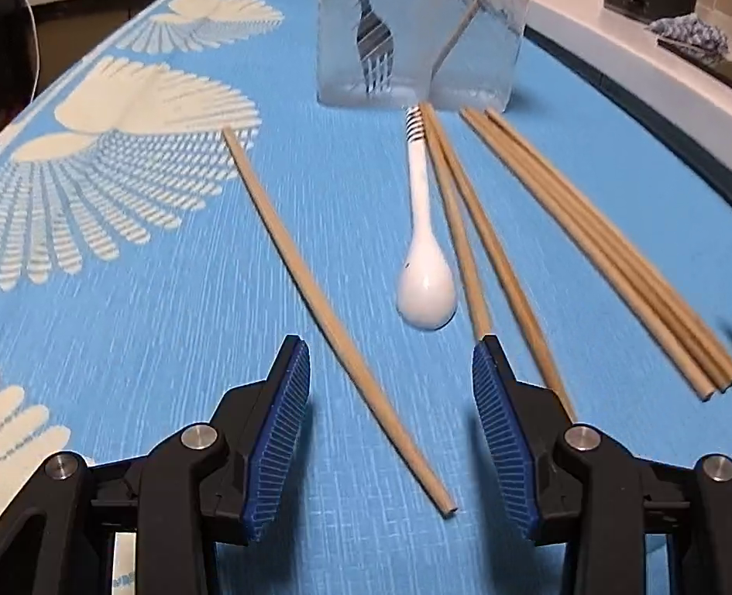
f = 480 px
Query: Note to self: check how much farther the spot at pixel (390, 37) is from the camera than the spot at pixel (325, 414).
Result: 0.134 metres, approximately.
Query: In terms of depth, which comes first from the camera: the spot at pixel (169, 42) or the spot at pixel (296, 190)?
Result: The spot at pixel (296, 190) is closer.
Query: The spot at pixel (570, 401) from the spot at pixel (296, 190), distance?
Result: Looks like 0.159 metres.
Query: Quick one: depth of the spot at pixel (417, 345)?
Result: It's roughly 0.167 metres from the lens.
Query: Along the viewing direction, how far away is the spot at pixel (570, 401)?
Result: I'd estimate 0.147 metres.
Query: Tell me the distance from the camera to the spot at pixel (590, 304).
Result: Close to 0.186 metres.
Query: The spot at pixel (390, 37) is how far from the spot at pixel (417, 345)?
Result: The distance is about 0.217 metres.
